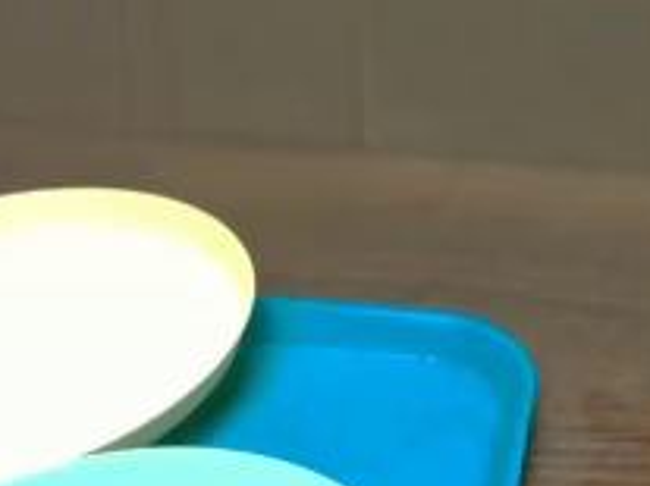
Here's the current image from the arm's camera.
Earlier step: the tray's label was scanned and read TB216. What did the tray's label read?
The tray's label read TB216.

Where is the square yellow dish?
It's round, and on the left.

Which of the spot at (522, 252) and the spot at (482, 70) is the camera farther from? Reply in plain English.
Between the spot at (482, 70) and the spot at (522, 252), the one that lies farther from the camera is the spot at (482, 70).

Less than 17 cm between the lens and the teal tray @ (434, 399)? Yes or no?
no

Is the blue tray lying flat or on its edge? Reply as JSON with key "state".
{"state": "flat"}

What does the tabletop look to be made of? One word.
Wood

